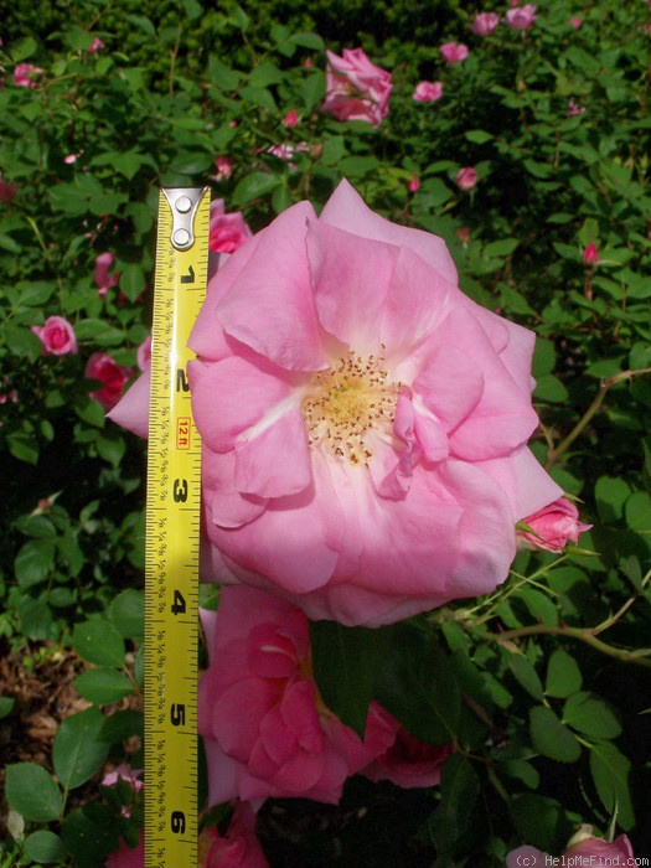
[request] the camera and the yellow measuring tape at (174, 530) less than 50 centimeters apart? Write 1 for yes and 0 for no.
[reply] 1
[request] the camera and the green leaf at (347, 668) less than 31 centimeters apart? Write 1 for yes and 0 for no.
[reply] 1
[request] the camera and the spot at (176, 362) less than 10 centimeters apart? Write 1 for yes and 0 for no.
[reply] 0
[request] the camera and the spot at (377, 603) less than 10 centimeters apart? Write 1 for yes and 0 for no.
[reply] 0
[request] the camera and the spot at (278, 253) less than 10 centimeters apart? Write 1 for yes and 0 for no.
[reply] 0
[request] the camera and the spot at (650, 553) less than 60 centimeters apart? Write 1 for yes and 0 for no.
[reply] 1
